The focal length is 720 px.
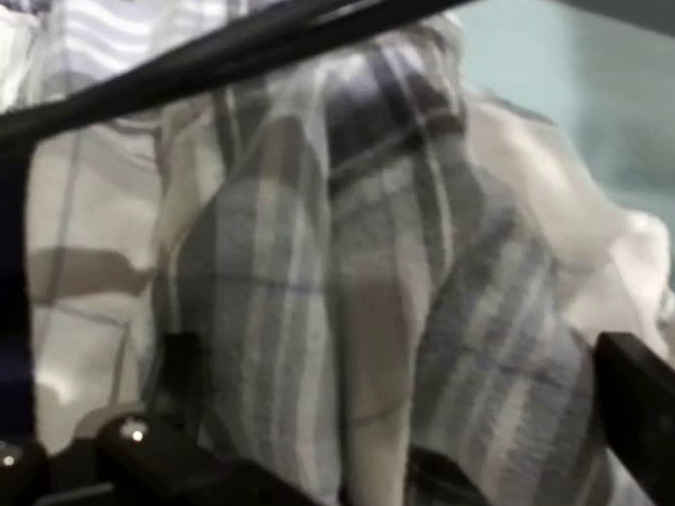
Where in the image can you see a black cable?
(261,46)

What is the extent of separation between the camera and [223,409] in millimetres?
143

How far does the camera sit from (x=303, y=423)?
14.3 cm

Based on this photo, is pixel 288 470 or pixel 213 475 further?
pixel 288 470

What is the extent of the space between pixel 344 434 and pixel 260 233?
0.05 metres

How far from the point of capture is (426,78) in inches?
6.13

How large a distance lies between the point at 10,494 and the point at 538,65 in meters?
0.34

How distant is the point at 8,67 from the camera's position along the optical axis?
248mm

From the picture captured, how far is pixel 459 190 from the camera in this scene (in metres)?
0.15

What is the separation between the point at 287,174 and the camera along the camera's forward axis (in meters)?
0.15

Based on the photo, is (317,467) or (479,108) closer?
(317,467)

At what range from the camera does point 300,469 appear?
0.463 feet

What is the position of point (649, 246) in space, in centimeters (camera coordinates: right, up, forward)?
(7.4, 0.1, 18.3)

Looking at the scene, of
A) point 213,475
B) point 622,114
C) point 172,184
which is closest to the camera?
point 213,475

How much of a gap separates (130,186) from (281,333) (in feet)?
0.17

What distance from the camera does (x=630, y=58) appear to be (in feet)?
1.26

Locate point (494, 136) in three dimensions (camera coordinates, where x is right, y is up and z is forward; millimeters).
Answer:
(34, 26, 166)

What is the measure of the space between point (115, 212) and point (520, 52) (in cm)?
27.2
